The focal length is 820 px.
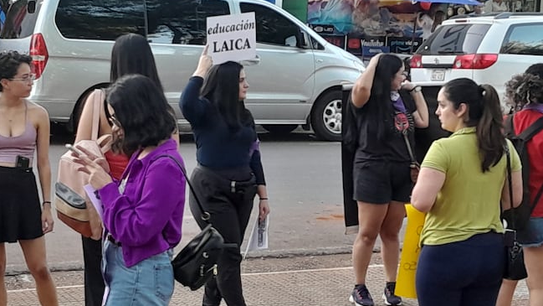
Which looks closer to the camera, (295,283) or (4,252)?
(4,252)

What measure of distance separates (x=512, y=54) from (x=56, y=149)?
6934mm

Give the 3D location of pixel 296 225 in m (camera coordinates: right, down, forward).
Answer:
(0.25, 0.71, 8.05)

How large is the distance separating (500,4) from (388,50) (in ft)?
12.9

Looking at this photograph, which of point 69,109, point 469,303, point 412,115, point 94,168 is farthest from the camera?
point 69,109

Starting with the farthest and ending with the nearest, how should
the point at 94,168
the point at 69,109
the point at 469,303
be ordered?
the point at 69,109, the point at 469,303, the point at 94,168

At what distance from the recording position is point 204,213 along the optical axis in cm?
351

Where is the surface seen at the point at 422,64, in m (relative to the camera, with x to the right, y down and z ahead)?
(2.47, -1.45, 13.32)

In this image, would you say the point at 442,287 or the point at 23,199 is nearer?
the point at 442,287

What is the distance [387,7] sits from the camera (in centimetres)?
2044

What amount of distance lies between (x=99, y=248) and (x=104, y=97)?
718mm

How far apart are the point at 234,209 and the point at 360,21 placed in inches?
627

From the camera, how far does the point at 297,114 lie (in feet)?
42.3

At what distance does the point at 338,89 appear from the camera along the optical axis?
42.7 ft

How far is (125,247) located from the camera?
3159 mm

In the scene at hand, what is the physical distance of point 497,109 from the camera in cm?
372

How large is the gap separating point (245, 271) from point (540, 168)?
9.13 ft

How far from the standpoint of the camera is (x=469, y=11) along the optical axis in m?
20.9

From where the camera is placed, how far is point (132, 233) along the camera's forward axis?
10.0 ft

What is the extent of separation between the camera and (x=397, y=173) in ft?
17.6

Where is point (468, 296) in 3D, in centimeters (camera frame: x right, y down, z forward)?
(89, 65, 370)

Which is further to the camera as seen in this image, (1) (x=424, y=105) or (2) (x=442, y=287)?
(1) (x=424, y=105)

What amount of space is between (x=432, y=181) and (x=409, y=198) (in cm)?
189
